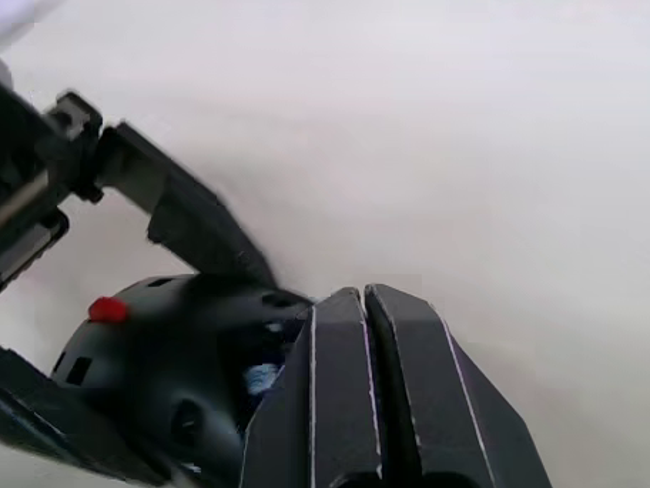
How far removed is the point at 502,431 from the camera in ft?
0.21

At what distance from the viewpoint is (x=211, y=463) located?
12.4 cm

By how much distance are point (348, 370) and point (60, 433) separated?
0.08 metres

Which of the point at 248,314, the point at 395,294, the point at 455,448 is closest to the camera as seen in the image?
the point at 455,448

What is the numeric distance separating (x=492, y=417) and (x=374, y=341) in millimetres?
19

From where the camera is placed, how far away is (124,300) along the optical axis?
0.16m

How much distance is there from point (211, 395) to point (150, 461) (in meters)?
0.02

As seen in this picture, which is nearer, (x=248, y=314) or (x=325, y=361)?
(x=325, y=361)

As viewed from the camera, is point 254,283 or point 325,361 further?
point 254,283

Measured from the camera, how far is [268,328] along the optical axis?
0.460 ft

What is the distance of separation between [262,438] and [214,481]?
72 millimetres

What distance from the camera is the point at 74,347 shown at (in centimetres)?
15.8

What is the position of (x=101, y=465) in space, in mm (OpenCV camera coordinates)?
(-51, 51, 122)

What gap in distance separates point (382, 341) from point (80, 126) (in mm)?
115

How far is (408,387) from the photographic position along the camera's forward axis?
66mm

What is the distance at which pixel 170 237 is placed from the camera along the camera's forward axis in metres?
0.17

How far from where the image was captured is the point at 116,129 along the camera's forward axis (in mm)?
160

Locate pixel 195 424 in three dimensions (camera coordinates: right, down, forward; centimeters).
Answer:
(-3.1, 4.3, 12.9)

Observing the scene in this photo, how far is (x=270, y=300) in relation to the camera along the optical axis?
0.15 m

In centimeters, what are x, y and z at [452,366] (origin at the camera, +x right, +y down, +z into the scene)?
(1.6, 1.5, 7.0)

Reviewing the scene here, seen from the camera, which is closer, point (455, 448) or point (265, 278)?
point (455, 448)

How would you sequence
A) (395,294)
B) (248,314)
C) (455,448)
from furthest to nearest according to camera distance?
(248,314) → (395,294) → (455,448)

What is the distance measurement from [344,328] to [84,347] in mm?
108
